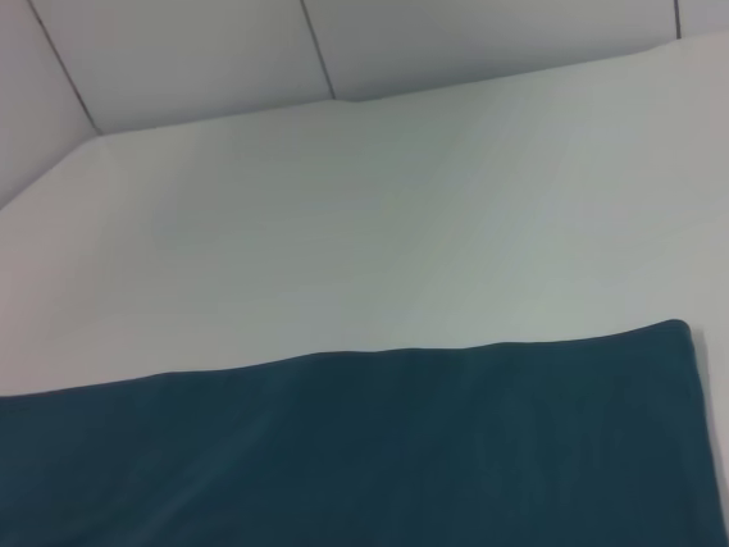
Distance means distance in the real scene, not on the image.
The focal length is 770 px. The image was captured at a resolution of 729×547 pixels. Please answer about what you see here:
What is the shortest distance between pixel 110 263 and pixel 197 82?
29.5 centimetres

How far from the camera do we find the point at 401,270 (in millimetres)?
581

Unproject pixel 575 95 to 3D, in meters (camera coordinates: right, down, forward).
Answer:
(0.195, -0.164, 0.712)

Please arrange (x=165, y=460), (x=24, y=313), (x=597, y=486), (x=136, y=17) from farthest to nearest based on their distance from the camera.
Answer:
(x=136, y=17) > (x=24, y=313) > (x=165, y=460) > (x=597, y=486)

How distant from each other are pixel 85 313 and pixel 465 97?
1.398ft

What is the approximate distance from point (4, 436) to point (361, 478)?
293 mm

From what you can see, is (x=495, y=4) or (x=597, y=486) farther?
(x=495, y=4)

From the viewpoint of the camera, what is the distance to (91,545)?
1.450ft

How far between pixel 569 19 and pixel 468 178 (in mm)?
205

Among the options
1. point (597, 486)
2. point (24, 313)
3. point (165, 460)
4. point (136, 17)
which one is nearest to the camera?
point (597, 486)

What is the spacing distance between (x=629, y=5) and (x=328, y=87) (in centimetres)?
33.6

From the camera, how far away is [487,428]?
1.379 feet

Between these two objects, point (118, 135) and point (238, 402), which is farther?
point (118, 135)

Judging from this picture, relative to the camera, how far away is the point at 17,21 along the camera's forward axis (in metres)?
0.96

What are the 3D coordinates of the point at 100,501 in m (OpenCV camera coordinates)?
(-0.157, 0.136, 0.471)

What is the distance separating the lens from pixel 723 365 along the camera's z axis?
1.328 ft

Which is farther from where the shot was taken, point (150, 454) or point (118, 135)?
point (118, 135)

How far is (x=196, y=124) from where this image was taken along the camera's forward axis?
39.91 inches

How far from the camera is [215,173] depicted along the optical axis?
2.858ft

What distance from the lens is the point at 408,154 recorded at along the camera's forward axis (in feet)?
2.46

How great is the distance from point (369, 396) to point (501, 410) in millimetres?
85

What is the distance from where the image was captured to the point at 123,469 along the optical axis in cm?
48.9

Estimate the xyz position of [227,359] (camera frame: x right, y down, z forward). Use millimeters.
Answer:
(-97, 61, 555)
